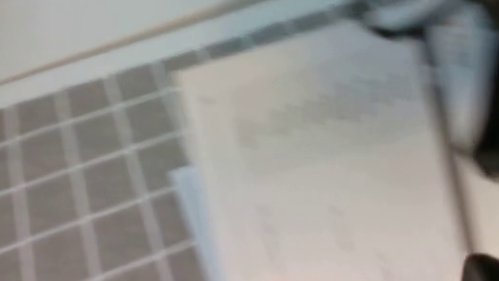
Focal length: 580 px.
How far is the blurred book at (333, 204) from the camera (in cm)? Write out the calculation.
True size ≈ 14.9 cm
Opposite edges: (210, 230), (448, 180)
Apparent size = sqrt((448 - 210)^2 + (230 - 180)^2) = 243 px
Distance from the camera = focal length * true size / apparent size = 580 * 14.9 / 243 = 35.6 cm
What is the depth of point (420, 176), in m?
0.362
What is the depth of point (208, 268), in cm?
34.9
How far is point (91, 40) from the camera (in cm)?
50.1
